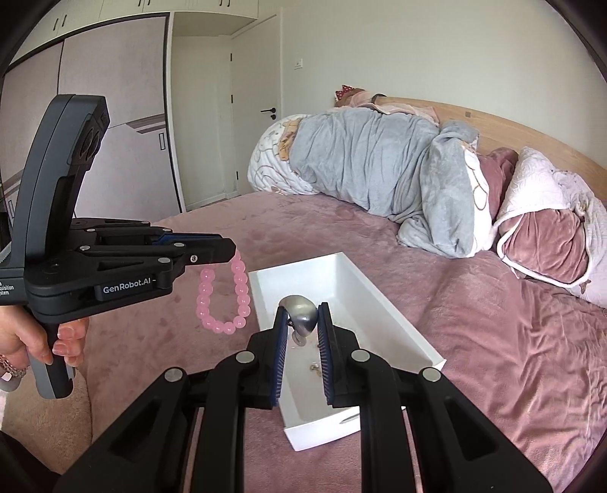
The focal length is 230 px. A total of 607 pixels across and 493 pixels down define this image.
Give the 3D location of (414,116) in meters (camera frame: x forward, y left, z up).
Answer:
(0.757, -0.454, 0.552)

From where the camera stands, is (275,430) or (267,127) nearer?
(275,430)

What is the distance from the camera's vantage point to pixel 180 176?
2154 mm

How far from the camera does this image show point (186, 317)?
1.426 feet

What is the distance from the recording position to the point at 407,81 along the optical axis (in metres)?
0.995

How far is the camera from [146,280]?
9.4 centimetres

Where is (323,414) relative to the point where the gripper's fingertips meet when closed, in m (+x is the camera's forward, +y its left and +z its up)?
(0.137, -0.027, -0.189)

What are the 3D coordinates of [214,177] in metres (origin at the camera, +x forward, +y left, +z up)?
(2.519, 1.039, 0.880)

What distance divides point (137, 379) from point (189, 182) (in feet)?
7.926

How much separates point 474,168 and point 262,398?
722 millimetres

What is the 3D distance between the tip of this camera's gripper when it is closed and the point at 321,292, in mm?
358

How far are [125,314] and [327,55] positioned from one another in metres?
1.883

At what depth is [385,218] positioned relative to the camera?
861mm

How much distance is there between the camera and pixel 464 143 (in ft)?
1.846

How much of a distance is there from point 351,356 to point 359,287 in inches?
12.31

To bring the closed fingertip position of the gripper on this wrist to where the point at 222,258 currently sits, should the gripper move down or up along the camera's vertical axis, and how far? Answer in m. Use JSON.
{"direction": "up", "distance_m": 0.032}

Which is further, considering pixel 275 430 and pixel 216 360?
pixel 216 360

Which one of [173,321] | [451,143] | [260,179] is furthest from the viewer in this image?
[260,179]

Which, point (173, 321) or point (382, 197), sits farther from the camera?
point (382, 197)

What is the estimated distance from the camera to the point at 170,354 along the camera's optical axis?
348 mm

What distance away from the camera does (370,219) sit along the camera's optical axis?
0.855m

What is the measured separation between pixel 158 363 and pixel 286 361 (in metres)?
0.236

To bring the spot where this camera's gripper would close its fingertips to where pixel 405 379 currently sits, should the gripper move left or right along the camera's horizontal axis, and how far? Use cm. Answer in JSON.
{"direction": "right", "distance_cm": 3.6}

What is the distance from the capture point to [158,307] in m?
0.448

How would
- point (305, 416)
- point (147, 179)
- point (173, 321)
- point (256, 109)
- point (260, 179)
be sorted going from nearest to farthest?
point (305, 416)
point (173, 321)
point (260, 179)
point (147, 179)
point (256, 109)

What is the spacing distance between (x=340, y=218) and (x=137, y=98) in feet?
5.825

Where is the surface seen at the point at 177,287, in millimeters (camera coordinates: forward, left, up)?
(512, 310, -86)
